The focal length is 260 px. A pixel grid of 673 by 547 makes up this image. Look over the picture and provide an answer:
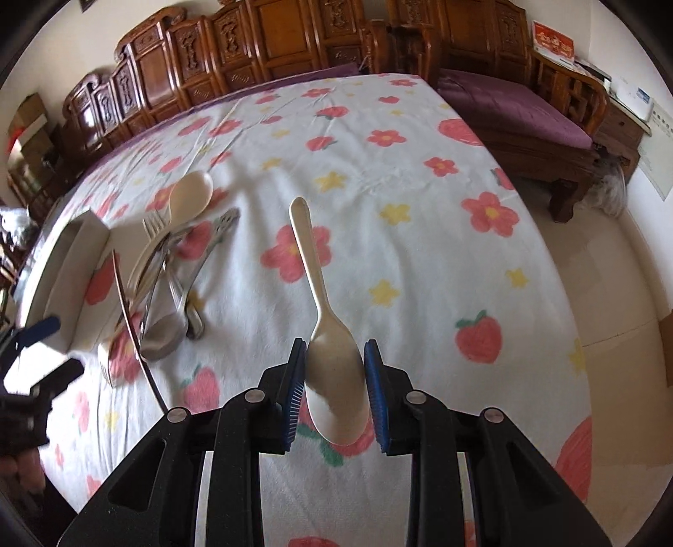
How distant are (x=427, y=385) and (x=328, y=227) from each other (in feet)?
0.456

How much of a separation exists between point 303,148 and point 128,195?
12.69 inches

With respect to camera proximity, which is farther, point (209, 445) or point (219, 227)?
point (219, 227)

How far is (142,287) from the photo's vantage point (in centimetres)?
19.6

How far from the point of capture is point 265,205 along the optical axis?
0.760ft

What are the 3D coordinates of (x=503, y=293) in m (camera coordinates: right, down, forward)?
(0.120, 0.007, 0.157)

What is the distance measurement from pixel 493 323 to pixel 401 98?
0.382 meters

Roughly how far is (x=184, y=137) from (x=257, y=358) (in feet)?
1.602

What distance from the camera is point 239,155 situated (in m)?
0.296

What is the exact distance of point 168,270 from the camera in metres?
0.210

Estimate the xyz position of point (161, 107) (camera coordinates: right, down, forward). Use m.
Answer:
(-0.916, -0.928, 0.893)

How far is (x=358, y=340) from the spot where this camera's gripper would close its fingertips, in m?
0.031

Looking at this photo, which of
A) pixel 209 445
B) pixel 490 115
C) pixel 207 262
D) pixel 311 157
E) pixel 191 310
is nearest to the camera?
pixel 209 445

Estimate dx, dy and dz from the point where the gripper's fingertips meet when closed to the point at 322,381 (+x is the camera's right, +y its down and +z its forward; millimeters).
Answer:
(-7, 7, -20)

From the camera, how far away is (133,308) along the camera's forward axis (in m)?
0.189

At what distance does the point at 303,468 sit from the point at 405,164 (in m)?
0.271

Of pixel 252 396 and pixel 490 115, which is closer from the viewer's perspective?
pixel 252 396

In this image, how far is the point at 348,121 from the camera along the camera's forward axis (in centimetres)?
30.2

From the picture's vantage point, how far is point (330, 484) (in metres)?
0.115

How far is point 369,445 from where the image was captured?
125 millimetres

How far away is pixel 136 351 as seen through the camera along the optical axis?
0.171 metres

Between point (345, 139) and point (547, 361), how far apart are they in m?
0.301

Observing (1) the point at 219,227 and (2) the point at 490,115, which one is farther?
(2) the point at 490,115

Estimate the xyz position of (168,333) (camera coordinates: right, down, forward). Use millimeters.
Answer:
(-121, 36, 158)

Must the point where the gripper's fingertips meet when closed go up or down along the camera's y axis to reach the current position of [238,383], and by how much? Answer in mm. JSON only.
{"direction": "down", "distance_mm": 28}

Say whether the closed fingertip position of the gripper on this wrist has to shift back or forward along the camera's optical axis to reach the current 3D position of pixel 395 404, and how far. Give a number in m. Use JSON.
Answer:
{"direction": "back", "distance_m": 0.053}

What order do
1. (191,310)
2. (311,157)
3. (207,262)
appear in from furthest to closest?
(311,157) > (207,262) > (191,310)
